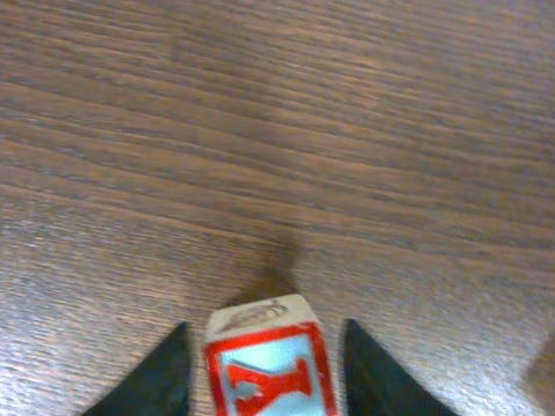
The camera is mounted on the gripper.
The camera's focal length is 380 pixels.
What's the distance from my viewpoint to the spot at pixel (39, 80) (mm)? 120 millimetres
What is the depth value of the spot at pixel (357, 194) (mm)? 125 millimetres
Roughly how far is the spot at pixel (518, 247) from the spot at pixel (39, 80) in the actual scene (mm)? 169 millimetres
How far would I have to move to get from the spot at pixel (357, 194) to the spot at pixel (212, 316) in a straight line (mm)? 61 millimetres
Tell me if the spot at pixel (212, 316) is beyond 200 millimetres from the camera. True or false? False
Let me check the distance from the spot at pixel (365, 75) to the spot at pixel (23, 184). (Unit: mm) 118 millimetres
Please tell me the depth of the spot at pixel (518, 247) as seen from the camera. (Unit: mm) 129 millimetres
